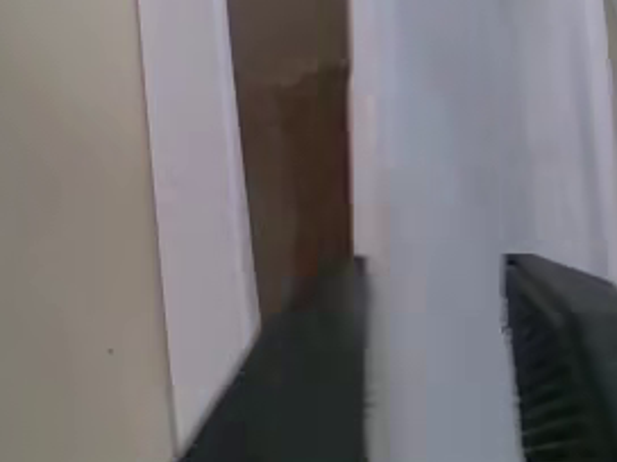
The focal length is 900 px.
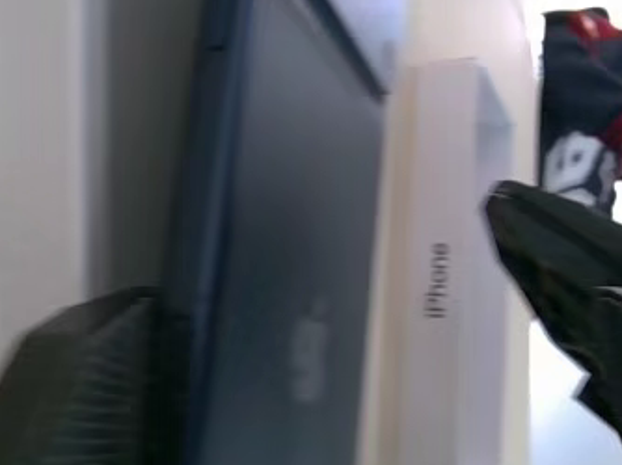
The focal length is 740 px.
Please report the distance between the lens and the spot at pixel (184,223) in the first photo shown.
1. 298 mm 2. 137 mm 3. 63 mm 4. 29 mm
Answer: 2
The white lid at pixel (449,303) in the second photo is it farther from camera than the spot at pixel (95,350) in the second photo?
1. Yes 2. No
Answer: 1
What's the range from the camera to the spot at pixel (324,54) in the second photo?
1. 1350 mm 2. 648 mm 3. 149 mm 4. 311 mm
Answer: 3
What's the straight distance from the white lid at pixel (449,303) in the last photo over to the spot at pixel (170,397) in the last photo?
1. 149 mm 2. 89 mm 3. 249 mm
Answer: 3
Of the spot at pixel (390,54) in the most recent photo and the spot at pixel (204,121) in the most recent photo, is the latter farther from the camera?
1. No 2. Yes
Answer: 1
